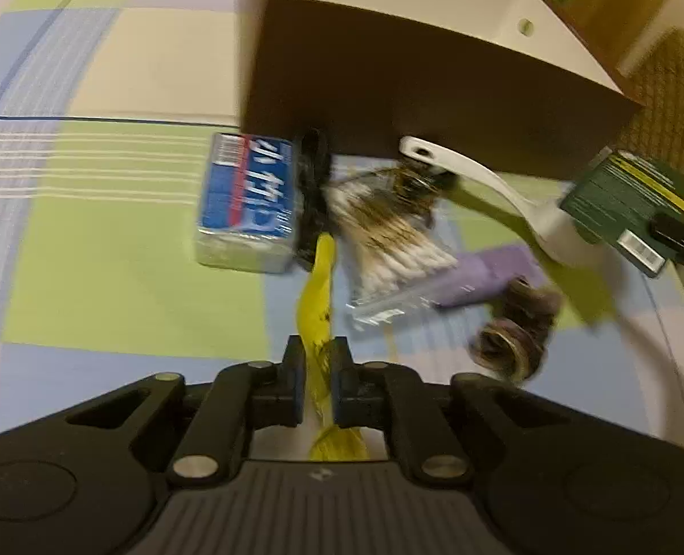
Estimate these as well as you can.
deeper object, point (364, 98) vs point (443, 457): point (364, 98)
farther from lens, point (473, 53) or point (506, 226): point (506, 226)
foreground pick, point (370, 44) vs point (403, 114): point (370, 44)
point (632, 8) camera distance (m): 0.66
